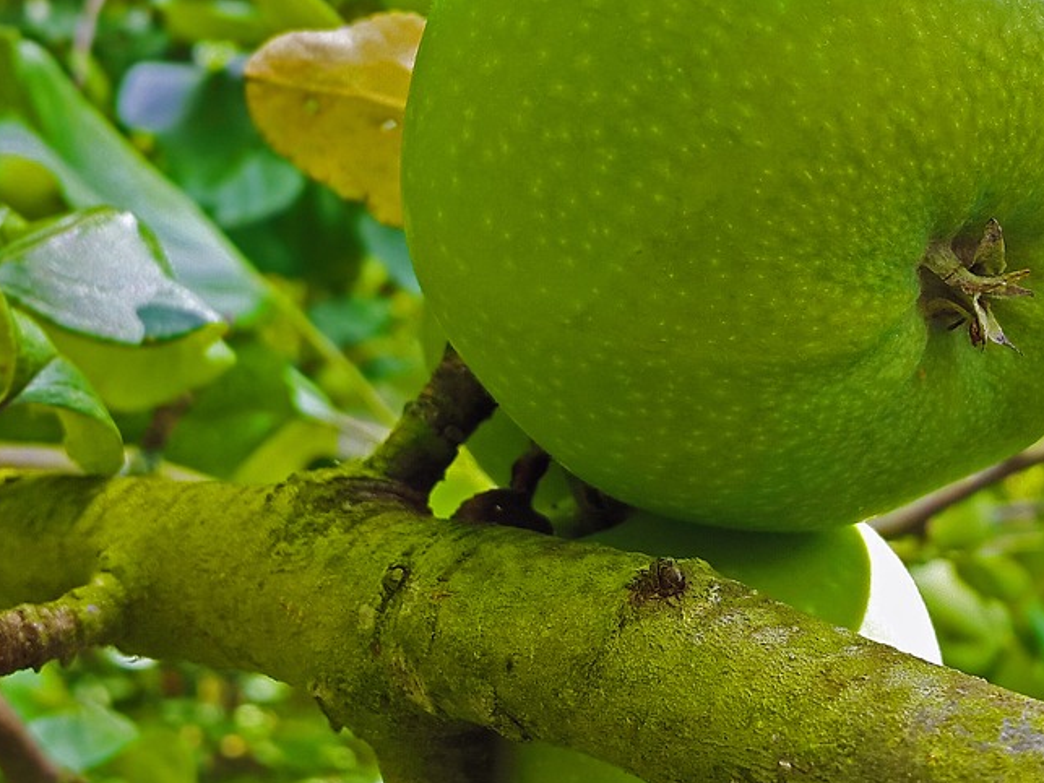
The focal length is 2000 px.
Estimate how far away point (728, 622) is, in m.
0.16
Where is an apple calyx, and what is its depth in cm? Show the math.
Location: (971, 285)
Endpoints: (965, 234), (978, 346)
Apparent span = √((978 - 965)² + (346 - 234)²) = 113 px
Actual span ≈ 1.1 cm
Distance = focal length · actual span / apparent span = 2000 · 1.1 / 113 = 19.5 cm
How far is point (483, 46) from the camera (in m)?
0.18
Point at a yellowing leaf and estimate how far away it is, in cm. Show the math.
Location: (341, 106)
Endpoints: (320, 31), (377, 220)
Apparent span = √((377 - 320)² + (220 - 31)²) = 197 px
Actual span ≈ 2.4 cm
Distance = focal length · actual span / apparent span = 2000 · 2.4 / 197 = 24.4 cm
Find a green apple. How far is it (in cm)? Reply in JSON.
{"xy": [783, 160], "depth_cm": 17.3}
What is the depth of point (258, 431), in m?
0.32
